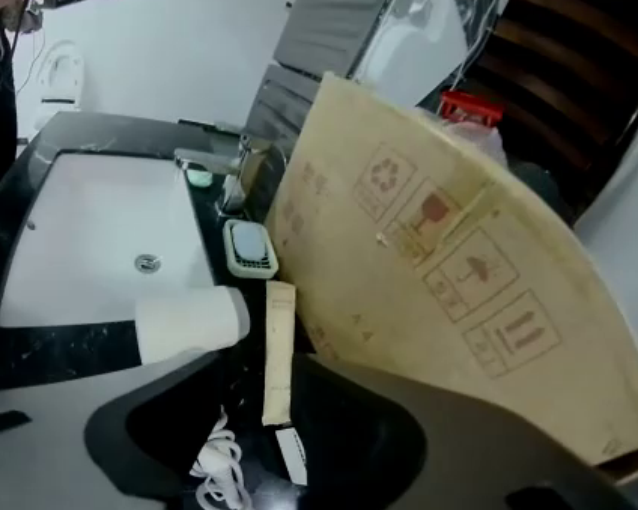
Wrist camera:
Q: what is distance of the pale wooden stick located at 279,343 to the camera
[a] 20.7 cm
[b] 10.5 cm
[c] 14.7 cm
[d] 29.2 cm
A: d
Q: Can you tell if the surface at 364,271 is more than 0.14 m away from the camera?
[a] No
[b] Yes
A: b
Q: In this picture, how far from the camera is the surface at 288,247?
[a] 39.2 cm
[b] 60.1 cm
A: a
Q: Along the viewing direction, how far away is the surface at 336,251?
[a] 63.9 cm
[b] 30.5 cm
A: b
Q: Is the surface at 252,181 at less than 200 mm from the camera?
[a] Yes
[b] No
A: b
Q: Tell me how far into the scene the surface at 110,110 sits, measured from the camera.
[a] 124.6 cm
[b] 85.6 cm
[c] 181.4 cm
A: a
